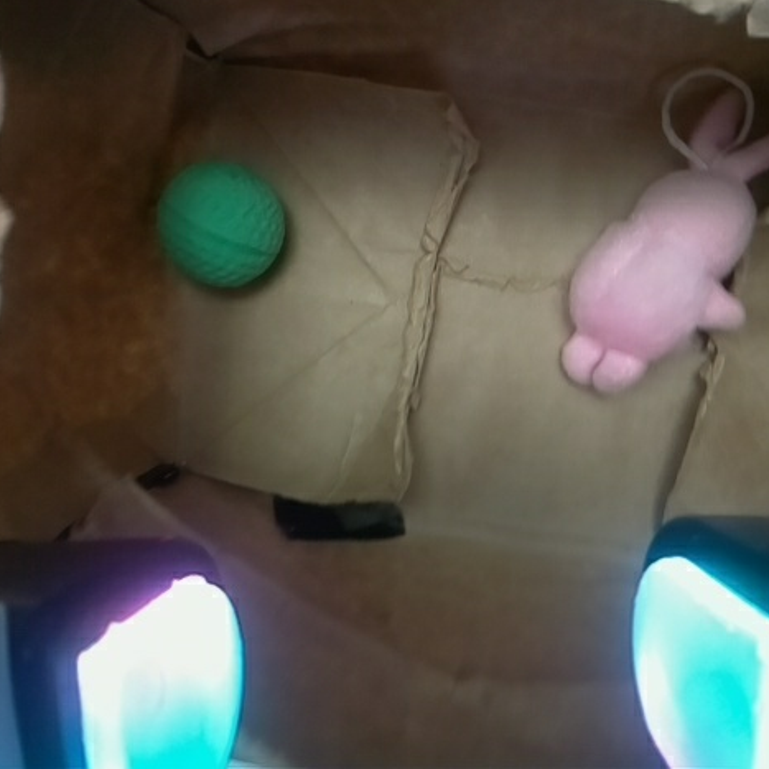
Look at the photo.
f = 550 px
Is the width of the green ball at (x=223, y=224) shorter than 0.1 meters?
Yes
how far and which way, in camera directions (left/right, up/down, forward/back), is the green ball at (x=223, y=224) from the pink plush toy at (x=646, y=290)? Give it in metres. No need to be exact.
0.13 meters left, 0.02 meters up, 0.01 meters forward
